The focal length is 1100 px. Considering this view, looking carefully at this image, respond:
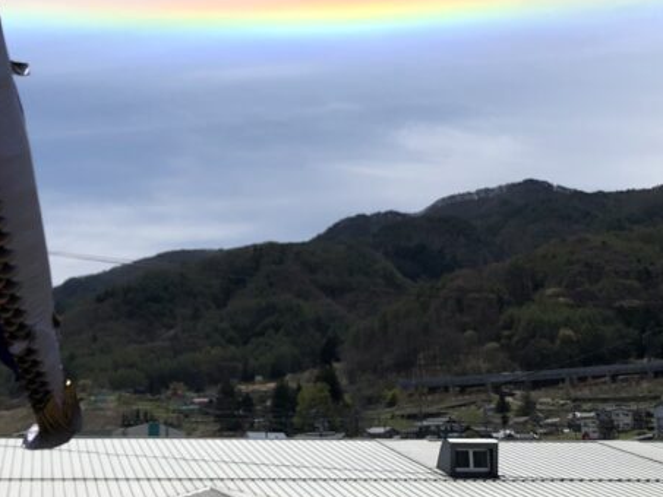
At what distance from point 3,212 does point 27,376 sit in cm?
145

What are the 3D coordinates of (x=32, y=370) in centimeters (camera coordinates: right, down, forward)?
(-241, 98, 886)

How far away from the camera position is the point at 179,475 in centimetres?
3266

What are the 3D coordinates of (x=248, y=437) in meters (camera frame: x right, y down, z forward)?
(-3.26, 7.18, 42.93)

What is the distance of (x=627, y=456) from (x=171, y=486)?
16593 mm

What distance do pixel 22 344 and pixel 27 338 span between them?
6cm

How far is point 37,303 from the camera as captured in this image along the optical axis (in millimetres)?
8645

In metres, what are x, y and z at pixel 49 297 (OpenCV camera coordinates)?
(-2.25, 0.39, 8.70)

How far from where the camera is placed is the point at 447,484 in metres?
32.9

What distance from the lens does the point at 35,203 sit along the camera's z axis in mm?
8388

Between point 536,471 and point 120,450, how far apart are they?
1321cm

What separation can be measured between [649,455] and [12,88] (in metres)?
35.9

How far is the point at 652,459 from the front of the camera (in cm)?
3943

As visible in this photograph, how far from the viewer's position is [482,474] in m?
34.2

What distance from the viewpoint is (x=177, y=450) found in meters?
37.0

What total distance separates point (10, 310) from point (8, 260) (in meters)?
0.42

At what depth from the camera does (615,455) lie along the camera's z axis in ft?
130

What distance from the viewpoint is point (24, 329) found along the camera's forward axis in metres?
8.66
